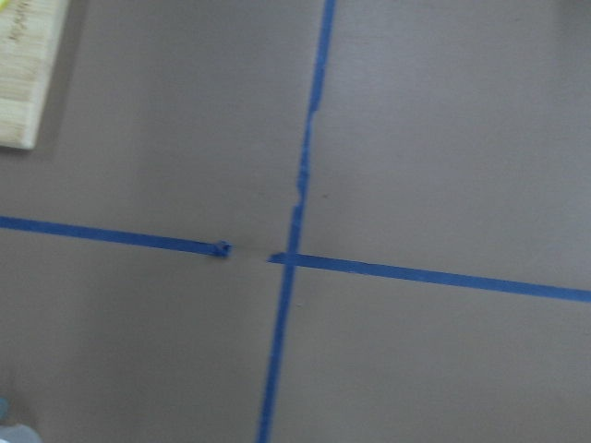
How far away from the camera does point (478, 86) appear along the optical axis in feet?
1.266

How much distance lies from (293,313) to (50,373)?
205 mm

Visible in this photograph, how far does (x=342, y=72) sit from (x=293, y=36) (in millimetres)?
55

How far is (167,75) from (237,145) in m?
0.088

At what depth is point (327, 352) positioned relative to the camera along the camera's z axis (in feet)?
1.178

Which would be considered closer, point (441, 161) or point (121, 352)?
point (121, 352)

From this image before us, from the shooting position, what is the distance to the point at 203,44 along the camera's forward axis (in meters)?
0.381

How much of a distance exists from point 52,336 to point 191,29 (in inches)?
11.40

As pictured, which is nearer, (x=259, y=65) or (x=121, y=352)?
(x=121, y=352)

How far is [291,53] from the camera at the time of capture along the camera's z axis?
38.3 cm

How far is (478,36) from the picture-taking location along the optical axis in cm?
39.1

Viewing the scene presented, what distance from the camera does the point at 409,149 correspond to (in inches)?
14.88

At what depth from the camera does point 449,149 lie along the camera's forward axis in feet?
1.244

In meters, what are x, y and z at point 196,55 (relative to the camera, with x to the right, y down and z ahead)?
(-0.089, -0.146, 0.379)

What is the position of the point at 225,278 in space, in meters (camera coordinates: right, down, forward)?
(-0.060, 0.049, 0.362)

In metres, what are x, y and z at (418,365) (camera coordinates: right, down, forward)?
(0.103, 0.123, 0.361)

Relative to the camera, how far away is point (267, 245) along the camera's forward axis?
36.6 centimetres

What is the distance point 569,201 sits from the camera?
0.378 meters

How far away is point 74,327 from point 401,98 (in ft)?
1.123

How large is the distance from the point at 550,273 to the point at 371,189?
0.565 feet
